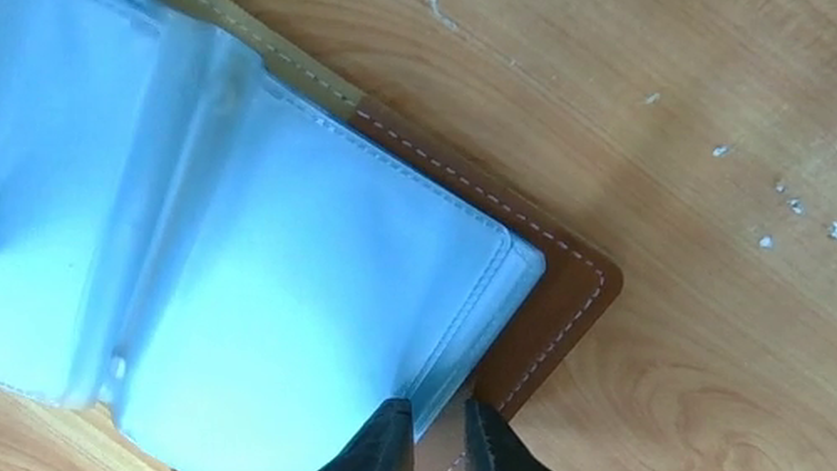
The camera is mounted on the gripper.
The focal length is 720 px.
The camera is 128mm above the table.
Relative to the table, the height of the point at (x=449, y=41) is 0mm.
